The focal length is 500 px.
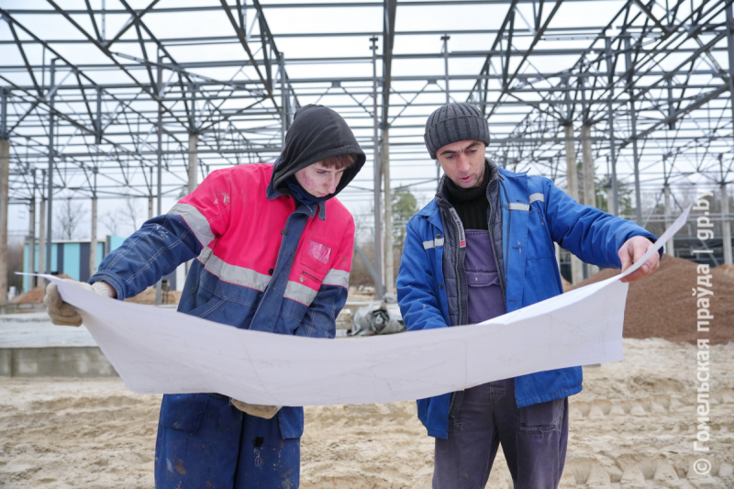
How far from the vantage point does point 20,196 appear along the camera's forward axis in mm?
25859

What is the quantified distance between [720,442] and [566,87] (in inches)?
446

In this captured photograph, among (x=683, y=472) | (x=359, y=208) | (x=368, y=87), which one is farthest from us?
(x=359, y=208)

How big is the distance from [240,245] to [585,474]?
281 cm

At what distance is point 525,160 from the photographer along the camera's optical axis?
22516 mm

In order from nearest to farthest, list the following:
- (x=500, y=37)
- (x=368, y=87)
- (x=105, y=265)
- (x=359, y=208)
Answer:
(x=105, y=265), (x=500, y=37), (x=368, y=87), (x=359, y=208)

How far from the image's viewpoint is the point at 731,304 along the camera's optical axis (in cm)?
829

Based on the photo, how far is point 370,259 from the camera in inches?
1107

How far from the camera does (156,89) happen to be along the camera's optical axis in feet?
39.7

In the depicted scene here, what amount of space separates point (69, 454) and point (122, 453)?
0.39 m

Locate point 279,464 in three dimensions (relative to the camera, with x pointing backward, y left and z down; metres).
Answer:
(-1.67, 0.29, 0.73)

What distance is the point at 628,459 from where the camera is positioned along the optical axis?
338 cm

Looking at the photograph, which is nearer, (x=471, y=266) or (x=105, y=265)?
(x=105, y=265)

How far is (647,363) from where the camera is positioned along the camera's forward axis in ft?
21.4

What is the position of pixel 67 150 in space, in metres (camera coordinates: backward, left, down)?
(-22.80, 13.57, -4.28)

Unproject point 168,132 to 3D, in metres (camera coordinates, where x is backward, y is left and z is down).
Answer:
(-15.42, 6.09, -3.43)

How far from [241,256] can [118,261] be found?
15.4 inches

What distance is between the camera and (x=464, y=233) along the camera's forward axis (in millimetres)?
1858

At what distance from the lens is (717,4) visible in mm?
8453

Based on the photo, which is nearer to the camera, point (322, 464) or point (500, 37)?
point (322, 464)

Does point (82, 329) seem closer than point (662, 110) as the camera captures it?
Yes

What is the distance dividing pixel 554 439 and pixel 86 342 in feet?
21.1

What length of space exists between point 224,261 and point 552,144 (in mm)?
20019
